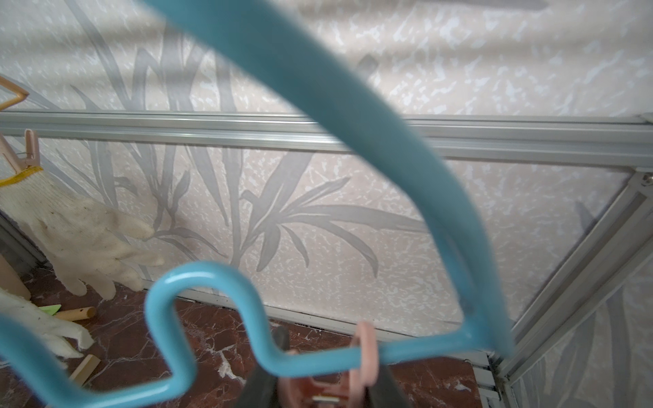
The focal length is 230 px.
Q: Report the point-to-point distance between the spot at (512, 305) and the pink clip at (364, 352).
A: Approx. 42.4 cm
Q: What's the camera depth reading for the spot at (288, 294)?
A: Approx. 49.7 cm
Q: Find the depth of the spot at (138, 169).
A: Approx. 39.9 cm
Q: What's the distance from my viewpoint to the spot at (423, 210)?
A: Approx. 8.3 cm
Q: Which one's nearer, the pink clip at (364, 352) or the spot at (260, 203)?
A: The pink clip at (364, 352)
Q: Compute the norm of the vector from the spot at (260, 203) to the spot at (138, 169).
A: Approx. 22.5 cm
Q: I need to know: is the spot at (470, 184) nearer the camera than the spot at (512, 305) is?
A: Yes
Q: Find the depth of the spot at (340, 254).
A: Approx. 40.0 cm
